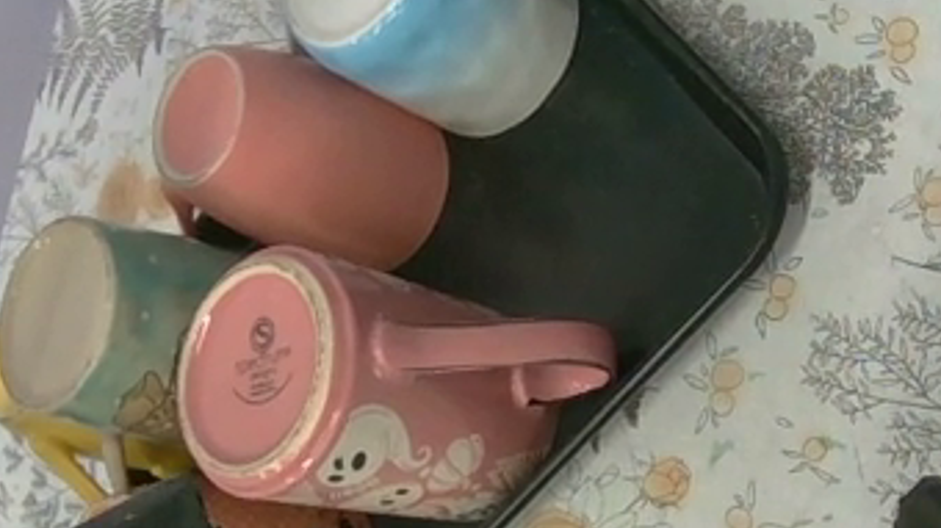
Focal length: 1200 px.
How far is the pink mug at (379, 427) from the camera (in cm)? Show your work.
True size ≈ 8.0 cm
Edges: (358, 510), (417, 286)
Apparent size = √((417 − 358)² + (510 − 286)²) = 232 px
Depth = focal length × true size ÷ apparent size = 1200 × 8.0 ÷ 232 = 41.4 cm
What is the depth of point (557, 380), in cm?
43.8
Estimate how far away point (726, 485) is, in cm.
42.1
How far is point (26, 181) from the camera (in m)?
0.73
